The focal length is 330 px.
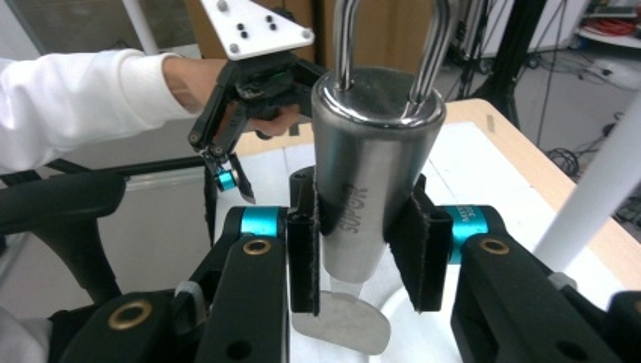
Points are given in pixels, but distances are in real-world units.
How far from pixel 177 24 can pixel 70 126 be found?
2.574 meters

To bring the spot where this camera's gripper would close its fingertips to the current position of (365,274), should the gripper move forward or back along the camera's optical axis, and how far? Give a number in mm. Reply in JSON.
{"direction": "forward", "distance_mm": 29}

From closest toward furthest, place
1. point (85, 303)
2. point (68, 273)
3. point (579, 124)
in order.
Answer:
1. point (85, 303)
2. point (68, 273)
3. point (579, 124)

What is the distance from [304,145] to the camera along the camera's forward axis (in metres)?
0.631

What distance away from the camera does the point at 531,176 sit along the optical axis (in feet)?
1.827

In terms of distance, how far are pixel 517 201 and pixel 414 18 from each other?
1618 millimetres

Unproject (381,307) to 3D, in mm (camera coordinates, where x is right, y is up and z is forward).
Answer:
(74, -153, 396)

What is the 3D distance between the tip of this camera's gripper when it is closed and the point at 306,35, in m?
0.167

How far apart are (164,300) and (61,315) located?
27.32 inches

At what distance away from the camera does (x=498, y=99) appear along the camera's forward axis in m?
1.426

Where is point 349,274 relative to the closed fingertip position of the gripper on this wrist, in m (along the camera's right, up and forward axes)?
(0.004, -0.033, 0.026)

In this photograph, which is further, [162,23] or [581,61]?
[162,23]

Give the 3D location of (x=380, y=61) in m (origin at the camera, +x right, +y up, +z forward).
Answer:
(0.345, 0.691, 1.895)

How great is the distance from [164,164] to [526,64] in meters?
2.298

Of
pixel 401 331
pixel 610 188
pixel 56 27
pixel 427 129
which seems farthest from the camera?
pixel 56 27

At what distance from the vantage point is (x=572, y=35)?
2.205 metres

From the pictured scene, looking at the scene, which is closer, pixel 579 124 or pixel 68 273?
pixel 68 273

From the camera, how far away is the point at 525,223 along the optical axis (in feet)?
1.563

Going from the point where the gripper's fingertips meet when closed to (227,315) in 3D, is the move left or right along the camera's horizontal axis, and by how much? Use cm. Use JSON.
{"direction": "left", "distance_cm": 2.4}

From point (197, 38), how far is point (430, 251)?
1864 millimetres

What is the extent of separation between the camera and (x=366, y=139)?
0.069m

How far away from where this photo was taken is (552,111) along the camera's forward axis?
182.2 cm

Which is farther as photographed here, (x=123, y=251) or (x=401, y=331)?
(x=123, y=251)

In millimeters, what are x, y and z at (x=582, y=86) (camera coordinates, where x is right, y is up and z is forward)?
(1592, 570, 1978)

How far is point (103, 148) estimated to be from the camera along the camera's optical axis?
67.28 inches

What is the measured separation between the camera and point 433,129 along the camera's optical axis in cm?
7.0

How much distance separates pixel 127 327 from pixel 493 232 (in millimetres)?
79
